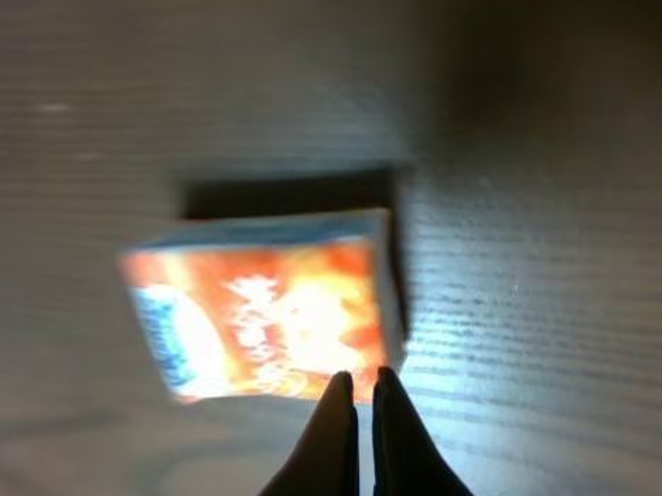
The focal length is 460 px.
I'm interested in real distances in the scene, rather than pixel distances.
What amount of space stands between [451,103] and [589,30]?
0.035 meters

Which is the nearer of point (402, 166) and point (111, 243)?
point (402, 166)

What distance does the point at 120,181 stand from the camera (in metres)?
0.156

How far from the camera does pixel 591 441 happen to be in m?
0.144

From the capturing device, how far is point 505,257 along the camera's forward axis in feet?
0.425

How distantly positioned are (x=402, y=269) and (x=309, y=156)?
0.044m

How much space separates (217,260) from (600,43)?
0.110m

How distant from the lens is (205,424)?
0.188 metres

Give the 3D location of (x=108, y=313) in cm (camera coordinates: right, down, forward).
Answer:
(-8.5, 2.5, 18.0)

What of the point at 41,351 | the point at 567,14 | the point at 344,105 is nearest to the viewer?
the point at 567,14

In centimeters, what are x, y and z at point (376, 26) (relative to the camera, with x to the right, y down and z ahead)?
(1.2, -5.7, 11.7)

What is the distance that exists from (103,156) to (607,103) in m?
0.150

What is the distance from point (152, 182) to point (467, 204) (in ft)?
0.329

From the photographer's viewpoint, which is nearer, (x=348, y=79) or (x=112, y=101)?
(x=348, y=79)

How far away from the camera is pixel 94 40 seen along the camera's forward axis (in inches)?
5.51

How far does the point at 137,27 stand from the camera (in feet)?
0.442

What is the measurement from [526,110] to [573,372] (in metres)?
0.081

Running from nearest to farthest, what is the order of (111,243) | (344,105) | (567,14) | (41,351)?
(567,14), (344,105), (111,243), (41,351)

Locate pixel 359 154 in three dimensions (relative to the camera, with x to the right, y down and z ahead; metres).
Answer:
(0.008, -0.027, 0.130)

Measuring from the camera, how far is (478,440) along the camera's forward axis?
15.6 cm

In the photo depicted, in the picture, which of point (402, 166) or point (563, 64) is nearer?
point (563, 64)

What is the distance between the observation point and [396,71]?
0.119m

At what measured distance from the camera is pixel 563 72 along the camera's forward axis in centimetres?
10.9
